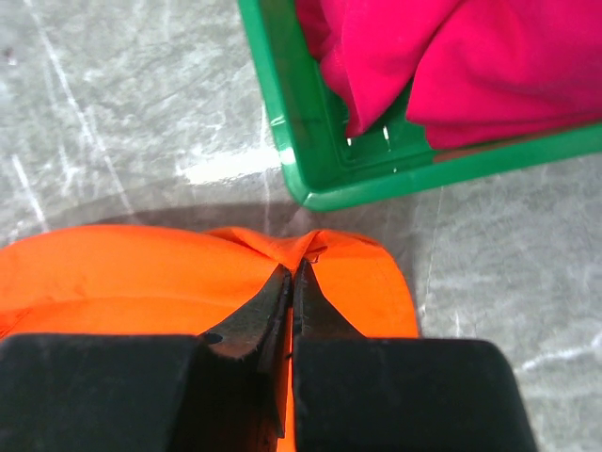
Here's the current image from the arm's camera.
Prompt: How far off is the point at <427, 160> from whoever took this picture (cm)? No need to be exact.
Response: Its depth is about 20 centimeters.

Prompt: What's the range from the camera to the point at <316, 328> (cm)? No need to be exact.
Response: Its depth is about 8 centimeters.

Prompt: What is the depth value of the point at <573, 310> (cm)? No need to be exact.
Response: It's about 22 centimeters away.

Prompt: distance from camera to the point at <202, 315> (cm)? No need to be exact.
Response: Approximately 26 centimeters.

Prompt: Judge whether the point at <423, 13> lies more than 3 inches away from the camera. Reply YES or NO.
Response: YES

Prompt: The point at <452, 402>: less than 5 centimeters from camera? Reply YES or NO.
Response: YES

